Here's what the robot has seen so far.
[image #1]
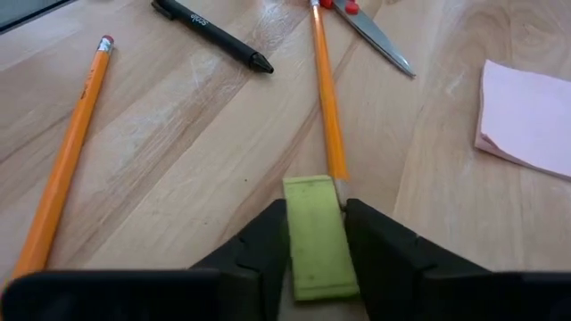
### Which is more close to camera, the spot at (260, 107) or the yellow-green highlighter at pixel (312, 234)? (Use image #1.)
yellow-green highlighter at pixel (312, 234)

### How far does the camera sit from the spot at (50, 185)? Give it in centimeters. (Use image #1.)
9.6

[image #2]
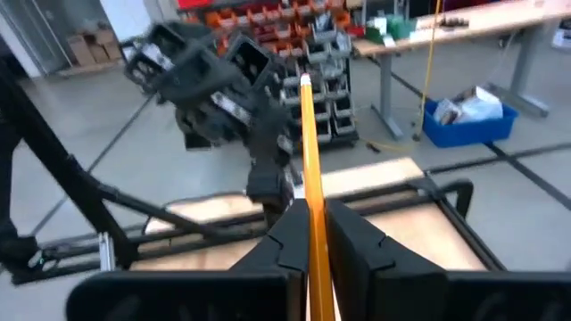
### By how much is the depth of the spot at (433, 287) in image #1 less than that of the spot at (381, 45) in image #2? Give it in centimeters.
196.6

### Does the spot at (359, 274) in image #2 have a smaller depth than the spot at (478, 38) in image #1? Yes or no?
Yes.

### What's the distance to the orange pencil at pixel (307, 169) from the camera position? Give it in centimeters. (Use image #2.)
11.7

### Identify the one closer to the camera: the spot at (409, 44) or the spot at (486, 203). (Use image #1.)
spot at (486, 203)

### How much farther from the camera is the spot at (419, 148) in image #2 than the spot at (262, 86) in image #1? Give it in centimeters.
209.4

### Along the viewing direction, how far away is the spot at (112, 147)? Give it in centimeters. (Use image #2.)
311.8

